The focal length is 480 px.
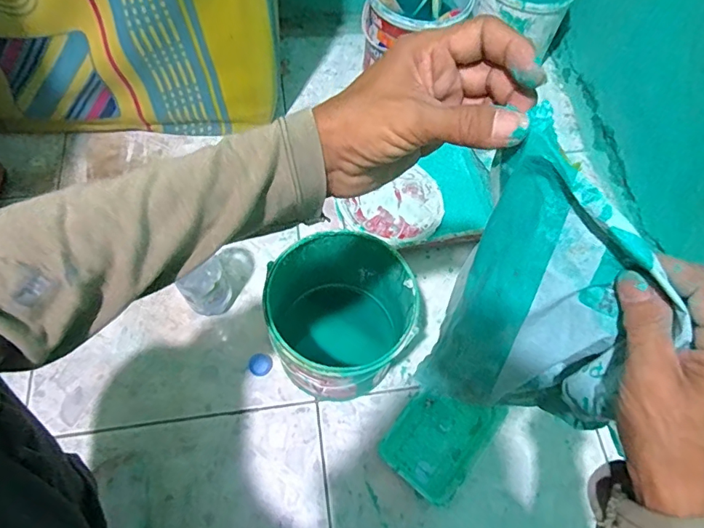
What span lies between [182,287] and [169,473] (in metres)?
0.248

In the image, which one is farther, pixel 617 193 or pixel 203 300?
pixel 617 193

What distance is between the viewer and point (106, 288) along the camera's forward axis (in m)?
0.269

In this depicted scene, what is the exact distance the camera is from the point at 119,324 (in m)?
0.728

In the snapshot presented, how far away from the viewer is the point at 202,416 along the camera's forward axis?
67.6 cm

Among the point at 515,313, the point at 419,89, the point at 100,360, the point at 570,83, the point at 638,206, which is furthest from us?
the point at 570,83

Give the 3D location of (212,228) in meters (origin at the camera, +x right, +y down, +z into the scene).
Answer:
(-0.080, -0.021, 0.274)

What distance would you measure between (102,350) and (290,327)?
28.0cm

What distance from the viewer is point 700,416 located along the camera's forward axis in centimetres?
23.9

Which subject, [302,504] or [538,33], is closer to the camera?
[302,504]

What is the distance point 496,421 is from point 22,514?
541mm

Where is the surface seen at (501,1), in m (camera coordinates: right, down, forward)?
(0.266, -0.467, 0.849)

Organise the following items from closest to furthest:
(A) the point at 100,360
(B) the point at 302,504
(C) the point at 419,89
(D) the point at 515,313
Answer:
(C) the point at 419,89 → (D) the point at 515,313 → (B) the point at 302,504 → (A) the point at 100,360

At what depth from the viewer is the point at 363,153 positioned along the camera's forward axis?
25.8 cm

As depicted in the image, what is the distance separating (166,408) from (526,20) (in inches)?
34.69

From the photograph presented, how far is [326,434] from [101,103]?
0.651 metres

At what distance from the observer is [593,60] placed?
36.84 inches

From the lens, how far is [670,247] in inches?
31.11

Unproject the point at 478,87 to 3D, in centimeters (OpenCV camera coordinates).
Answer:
(7.4, -10.2, 27.7)

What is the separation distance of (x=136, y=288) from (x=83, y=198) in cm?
5.6

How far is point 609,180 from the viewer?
0.898m

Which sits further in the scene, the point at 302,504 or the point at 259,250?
the point at 259,250

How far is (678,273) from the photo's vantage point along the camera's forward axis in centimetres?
25.3
